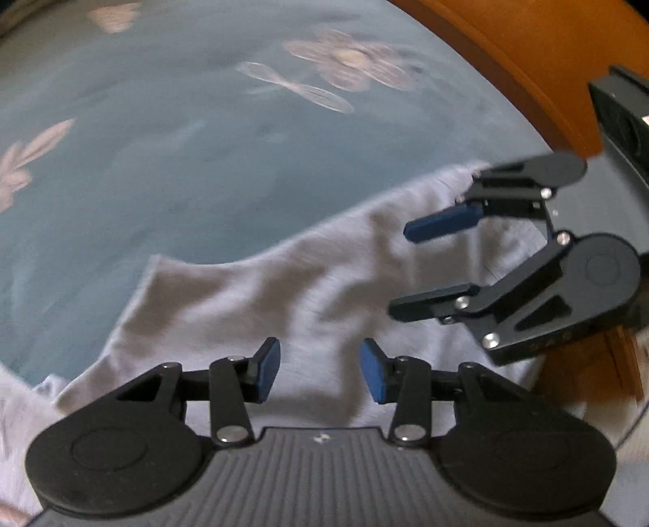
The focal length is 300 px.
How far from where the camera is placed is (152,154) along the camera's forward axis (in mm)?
200

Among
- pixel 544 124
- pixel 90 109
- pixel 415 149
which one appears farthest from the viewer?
pixel 544 124

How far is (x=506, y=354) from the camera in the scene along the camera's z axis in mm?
132

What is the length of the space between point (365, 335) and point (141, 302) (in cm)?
15.0

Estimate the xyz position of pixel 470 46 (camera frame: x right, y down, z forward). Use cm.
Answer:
(30.1, -46.2, 43.3)

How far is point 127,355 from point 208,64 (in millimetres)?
282

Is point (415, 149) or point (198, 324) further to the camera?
point (415, 149)

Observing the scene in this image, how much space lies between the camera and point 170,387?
0.080 m

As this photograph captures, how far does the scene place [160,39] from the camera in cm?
23.8

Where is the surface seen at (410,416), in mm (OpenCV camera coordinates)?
(22, 36, 67)

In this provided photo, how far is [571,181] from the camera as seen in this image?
14.8 centimetres

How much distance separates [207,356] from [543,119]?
68.0 cm

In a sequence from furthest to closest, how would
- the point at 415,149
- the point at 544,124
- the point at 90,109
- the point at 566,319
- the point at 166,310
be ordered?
the point at 544,124, the point at 415,149, the point at 90,109, the point at 166,310, the point at 566,319

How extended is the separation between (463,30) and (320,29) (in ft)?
1.123

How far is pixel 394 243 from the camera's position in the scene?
0.227m

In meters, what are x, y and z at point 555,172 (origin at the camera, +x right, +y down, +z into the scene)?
(0.167, -0.072, 0.161)

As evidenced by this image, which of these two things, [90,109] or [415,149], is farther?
[415,149]

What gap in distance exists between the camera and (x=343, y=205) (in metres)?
0.237

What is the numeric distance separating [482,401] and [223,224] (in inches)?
7.39

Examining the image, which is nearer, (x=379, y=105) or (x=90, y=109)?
(x=90, y=109)

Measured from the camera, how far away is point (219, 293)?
0.583ft

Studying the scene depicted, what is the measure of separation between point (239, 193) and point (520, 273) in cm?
19.4

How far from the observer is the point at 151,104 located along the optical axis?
0.693 feet
